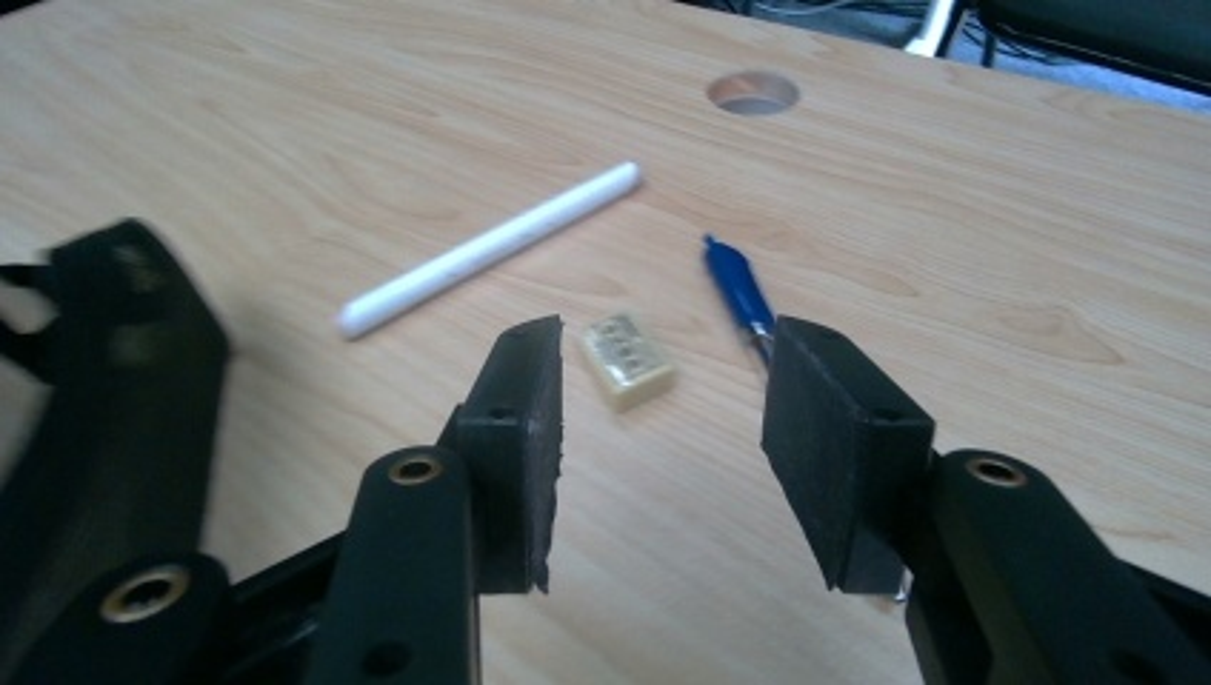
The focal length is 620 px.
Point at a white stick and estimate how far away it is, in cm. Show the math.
Pixel: (492, 249)
Endpoints: (338, 327), (642, 169)
Size in pixels = √((642 − 338)² + (327 − 169)²) = 343 px
Real size ≈ 14.6 cm
Distance = focal length × real size / size in pixels = 620 × 14.6 / 343 = 26.4 cm
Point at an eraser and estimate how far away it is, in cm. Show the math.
Pixel: (629, 361)
Endpoints: (605, 319), (650, 395)
Size in pixels = √((650 − 605)² + (395 − 319)²) = 88 px
Real size ≈ 3.2 cm
Distance = focal length × real size / size in pixels = 620 × 3.2 / 88 = 22.5 cm
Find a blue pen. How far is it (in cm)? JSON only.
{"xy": [741, 286], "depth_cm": 22.9}
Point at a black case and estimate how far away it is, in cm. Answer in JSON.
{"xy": [101, 429], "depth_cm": 14.1}
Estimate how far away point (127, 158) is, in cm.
33.5
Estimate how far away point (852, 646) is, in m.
0.158
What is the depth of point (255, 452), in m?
0.207
